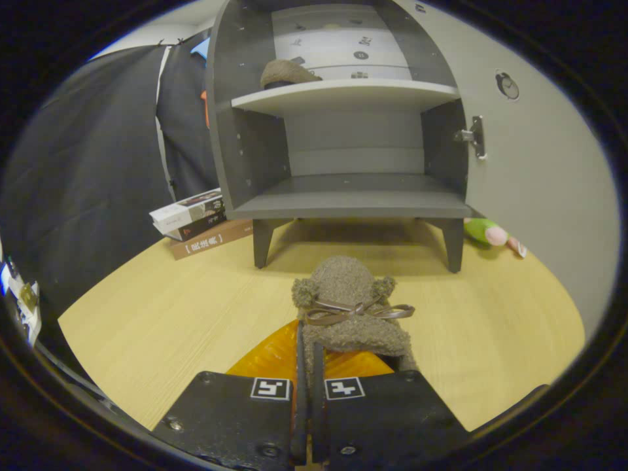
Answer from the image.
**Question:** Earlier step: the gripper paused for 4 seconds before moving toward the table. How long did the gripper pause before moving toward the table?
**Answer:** The gripper paused for 4 seconds.

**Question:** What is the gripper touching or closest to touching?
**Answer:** Apparently a brown plush toy

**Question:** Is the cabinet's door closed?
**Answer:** No, the cabinet is open and its shelves are visible.

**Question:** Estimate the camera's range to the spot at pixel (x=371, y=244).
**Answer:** 16.8 inches

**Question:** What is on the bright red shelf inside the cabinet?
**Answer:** The shelf is white, not red; a brown fuzzy item is on it

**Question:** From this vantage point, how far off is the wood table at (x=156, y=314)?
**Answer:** 9.8 inches

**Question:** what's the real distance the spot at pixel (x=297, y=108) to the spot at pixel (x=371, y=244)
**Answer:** 14.1 inches

